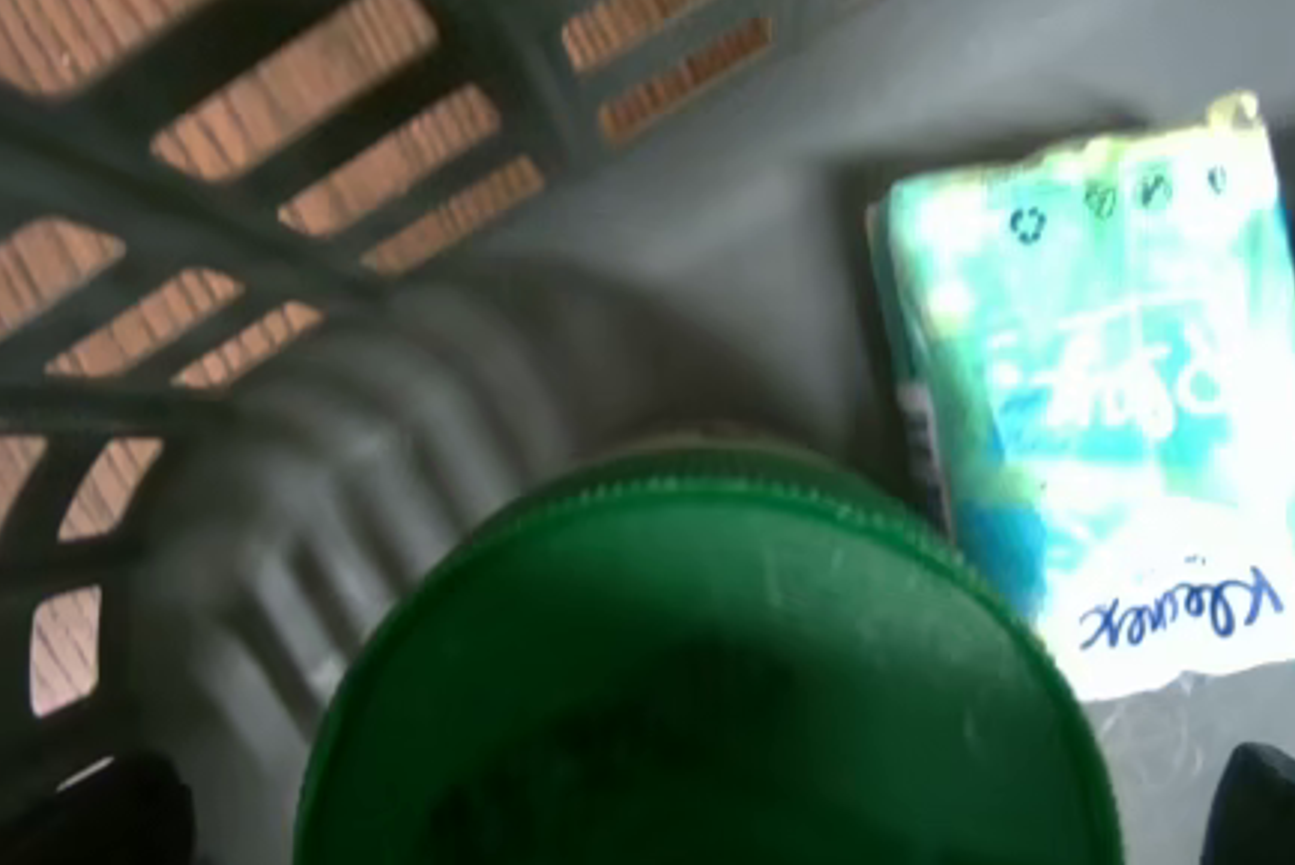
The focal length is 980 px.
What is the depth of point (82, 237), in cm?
8.8
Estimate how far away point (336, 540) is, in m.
0.161
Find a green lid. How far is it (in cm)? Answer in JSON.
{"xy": [707, 770], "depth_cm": 7.6}
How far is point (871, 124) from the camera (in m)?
0.152
